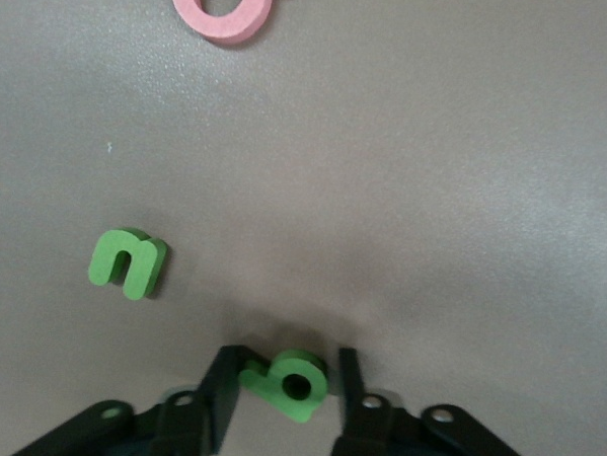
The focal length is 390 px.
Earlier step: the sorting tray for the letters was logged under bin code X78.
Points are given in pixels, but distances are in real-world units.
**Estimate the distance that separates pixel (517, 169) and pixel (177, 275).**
Estimated: 5.2 in.

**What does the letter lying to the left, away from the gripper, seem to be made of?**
It looks like it is made of foam.

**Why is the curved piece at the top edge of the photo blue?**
It isn't blue; the curved piece at the top edge is pink.

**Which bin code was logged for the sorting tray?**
Bin code X78.

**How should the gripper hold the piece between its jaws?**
Gently, without squashing it.

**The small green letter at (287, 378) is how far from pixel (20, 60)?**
About 6.2 in.

